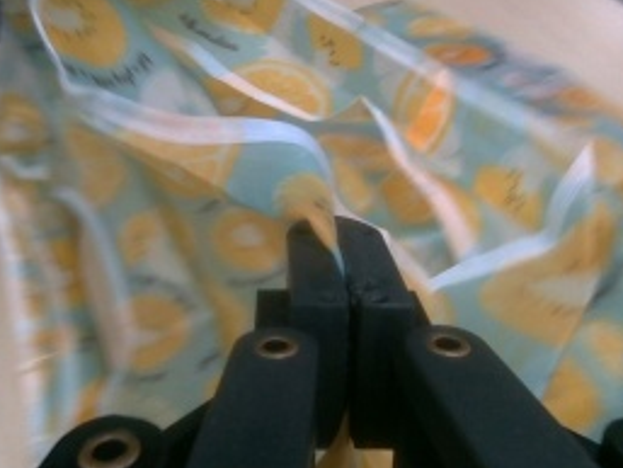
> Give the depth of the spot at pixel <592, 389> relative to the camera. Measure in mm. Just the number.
262
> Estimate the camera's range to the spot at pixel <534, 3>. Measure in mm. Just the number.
507
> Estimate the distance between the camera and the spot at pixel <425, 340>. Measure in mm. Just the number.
73
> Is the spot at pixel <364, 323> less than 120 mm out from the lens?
yes
